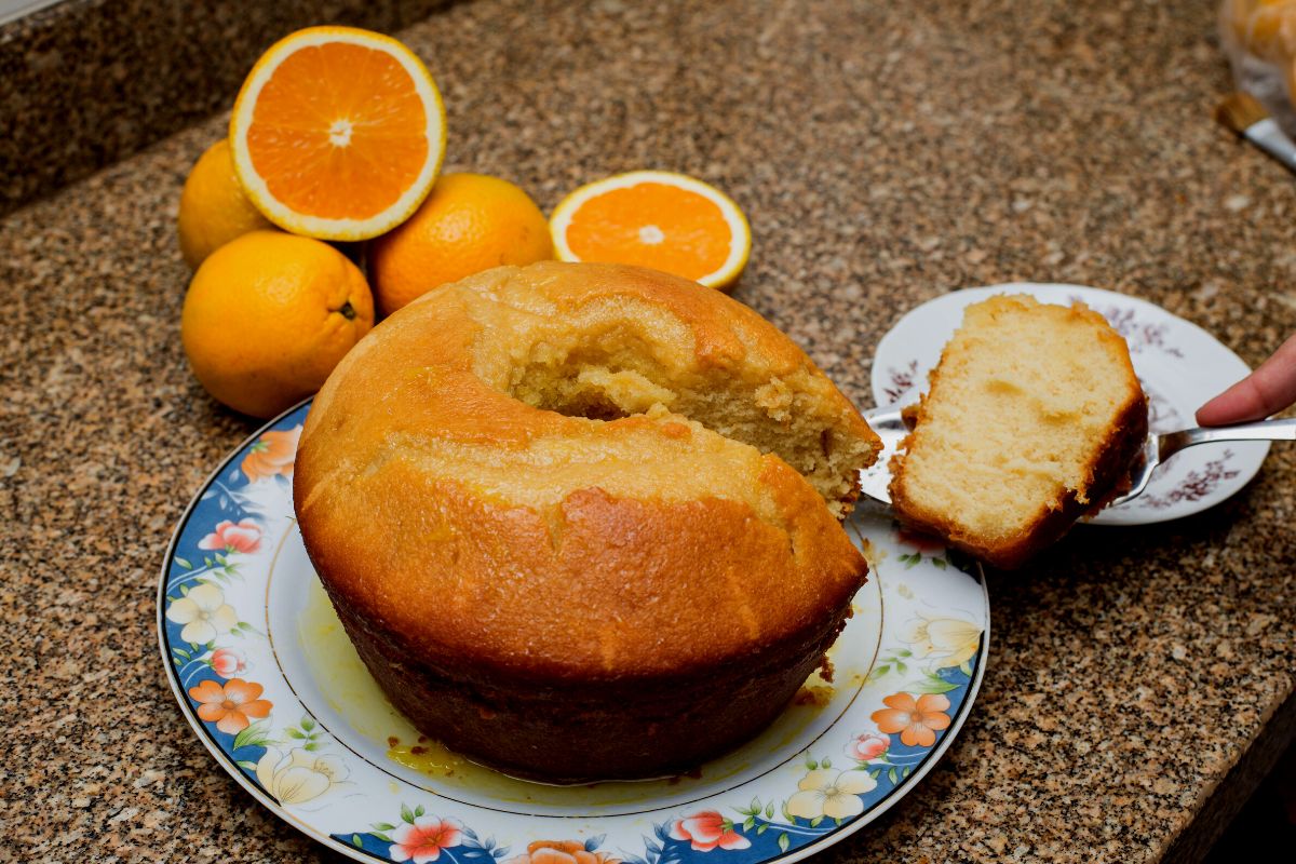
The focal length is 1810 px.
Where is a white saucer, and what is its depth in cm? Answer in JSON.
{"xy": [1156, 364], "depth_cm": 76.4}
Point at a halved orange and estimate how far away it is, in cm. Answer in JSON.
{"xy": [338, 134], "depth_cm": 71.4}
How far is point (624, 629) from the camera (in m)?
0.552
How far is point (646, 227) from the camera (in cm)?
78.4
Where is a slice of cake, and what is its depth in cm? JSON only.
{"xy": [1020, 428], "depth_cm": 67.7}
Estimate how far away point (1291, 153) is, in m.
0.921
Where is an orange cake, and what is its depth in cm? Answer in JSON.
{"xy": [584, 515], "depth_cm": 55.9}
